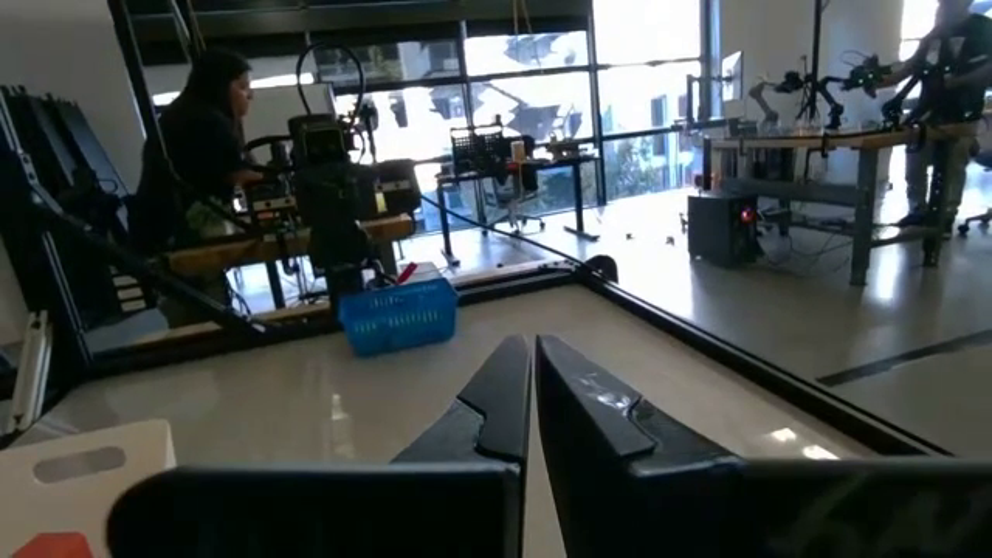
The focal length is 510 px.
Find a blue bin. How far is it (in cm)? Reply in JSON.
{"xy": [394, 318], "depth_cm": 62.0}
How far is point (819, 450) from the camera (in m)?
0.362
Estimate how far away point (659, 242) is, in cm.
421.9
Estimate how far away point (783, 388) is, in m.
0.432
